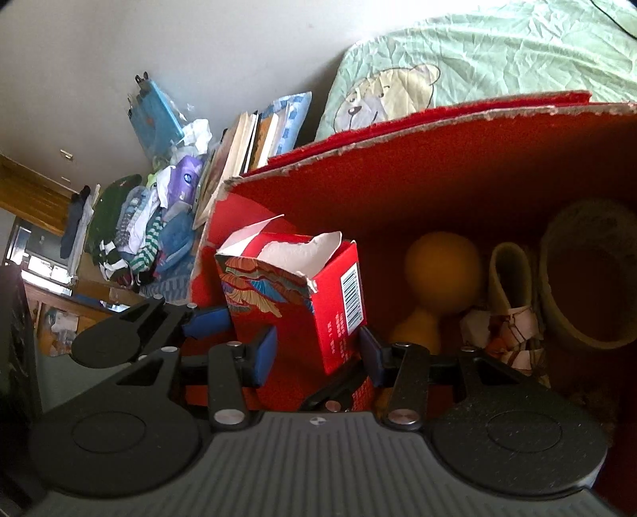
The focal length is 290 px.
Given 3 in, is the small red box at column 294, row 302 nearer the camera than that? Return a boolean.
False
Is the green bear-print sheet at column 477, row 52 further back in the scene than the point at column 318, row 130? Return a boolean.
False
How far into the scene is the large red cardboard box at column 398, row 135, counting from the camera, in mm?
Approx. 125 mm.
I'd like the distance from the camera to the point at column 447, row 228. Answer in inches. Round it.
Approx. 8 in.
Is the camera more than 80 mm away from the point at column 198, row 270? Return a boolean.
True
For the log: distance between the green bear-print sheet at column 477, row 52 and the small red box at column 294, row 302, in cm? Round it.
Approx. 37 cm.
